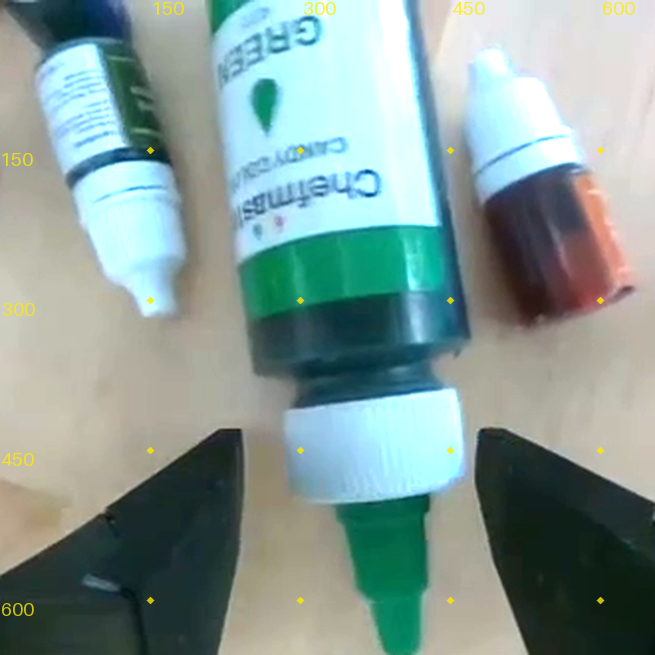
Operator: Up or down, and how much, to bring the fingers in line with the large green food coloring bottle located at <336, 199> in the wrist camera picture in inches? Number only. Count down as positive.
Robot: -1.8
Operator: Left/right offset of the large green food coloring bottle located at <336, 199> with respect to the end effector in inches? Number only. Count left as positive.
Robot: 0.3
